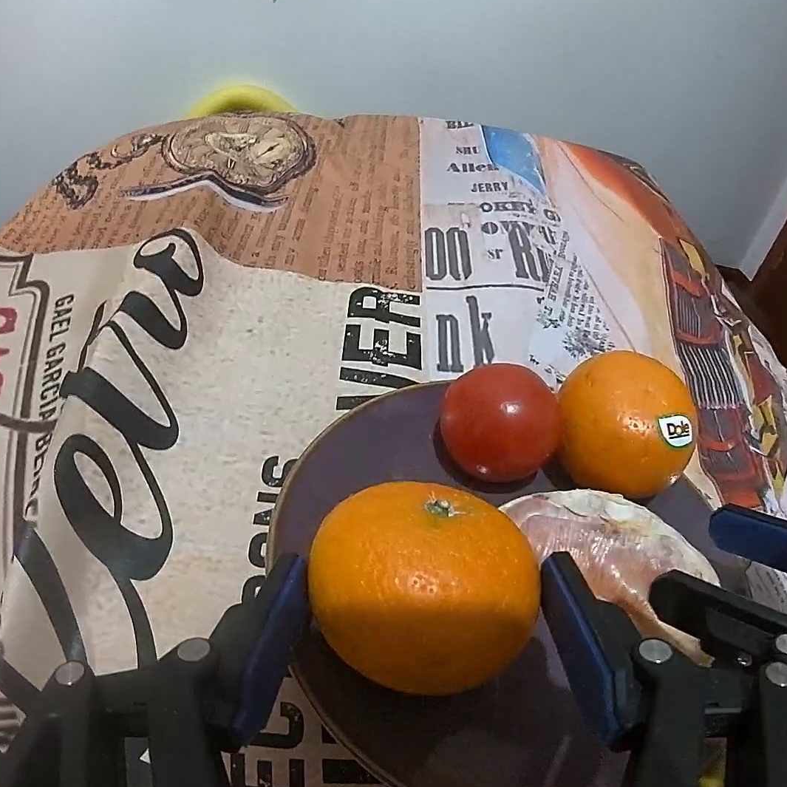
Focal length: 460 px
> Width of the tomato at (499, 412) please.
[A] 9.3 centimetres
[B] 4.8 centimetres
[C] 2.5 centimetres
B
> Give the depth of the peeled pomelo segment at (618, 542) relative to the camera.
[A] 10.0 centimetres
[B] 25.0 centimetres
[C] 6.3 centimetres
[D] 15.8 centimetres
D
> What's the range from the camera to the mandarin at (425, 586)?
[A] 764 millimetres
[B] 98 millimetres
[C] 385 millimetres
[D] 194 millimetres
B
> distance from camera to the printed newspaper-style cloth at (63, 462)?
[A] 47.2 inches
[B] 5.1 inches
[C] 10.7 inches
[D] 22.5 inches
B
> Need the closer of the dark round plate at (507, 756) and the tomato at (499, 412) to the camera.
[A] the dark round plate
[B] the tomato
A
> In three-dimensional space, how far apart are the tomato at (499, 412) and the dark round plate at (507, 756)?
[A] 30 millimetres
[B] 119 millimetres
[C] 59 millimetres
B
